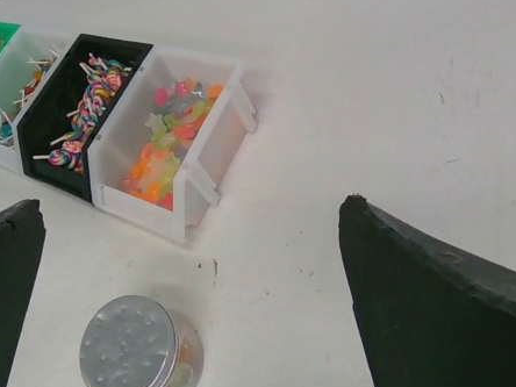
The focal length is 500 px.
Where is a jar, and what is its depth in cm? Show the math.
Location: (140, 344)
Endpoints: (86, 330), (195, 385)
Size in pixels = √((195 - 86)² + (385 - 330)²) = 122 px
True size ≈ 10.1 cm
Depth = focal length · true size / size in pixels = 500 · 10.1 / 122 = 41.4 cm
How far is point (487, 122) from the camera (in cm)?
44.2
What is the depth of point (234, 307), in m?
0.445
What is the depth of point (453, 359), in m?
0.084
